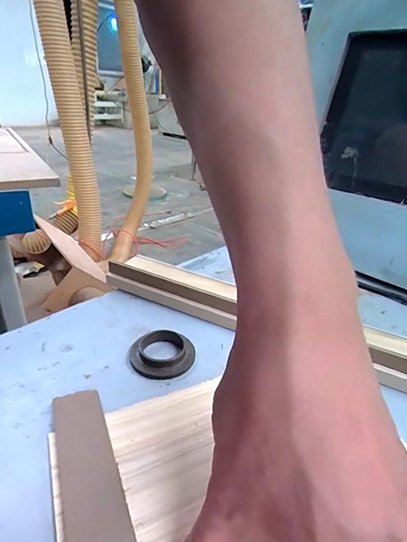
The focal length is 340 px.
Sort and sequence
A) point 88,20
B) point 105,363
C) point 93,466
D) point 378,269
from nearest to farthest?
1. point 93,466
2. point 105,363
3. point 378,269
4. point 88,20

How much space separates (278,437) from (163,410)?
14.1 cm

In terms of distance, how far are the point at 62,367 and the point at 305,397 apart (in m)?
0.223

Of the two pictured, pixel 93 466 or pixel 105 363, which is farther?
pixel 105 363

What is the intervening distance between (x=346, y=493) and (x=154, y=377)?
182 millimetres

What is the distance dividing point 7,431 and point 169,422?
106 mm

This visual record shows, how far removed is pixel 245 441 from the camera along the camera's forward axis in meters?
0.121

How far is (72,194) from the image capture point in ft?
7.293

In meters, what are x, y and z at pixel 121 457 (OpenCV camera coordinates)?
(-0.049, 0.112, 0.203)

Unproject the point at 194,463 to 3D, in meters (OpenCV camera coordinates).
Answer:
(-0.005, 0.115, 0.201)

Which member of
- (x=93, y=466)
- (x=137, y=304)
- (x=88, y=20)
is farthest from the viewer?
(x=88, y=20)

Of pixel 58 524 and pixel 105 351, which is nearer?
pixel 58 524

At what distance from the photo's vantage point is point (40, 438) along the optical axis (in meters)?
0.217

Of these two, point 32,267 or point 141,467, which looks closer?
point 141,467

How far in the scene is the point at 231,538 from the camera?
132 mm

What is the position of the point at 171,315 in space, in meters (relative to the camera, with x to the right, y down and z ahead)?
(-0.032, 0.046, 0.344)

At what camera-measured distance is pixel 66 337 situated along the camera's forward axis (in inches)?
12.10

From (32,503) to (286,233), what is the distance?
197mm

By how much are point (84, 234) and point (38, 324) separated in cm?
182.5

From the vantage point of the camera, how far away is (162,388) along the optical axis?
260 mm

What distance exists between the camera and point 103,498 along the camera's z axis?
0.182m

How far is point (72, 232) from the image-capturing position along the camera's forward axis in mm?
2305

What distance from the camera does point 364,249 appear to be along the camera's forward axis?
0.404 metres
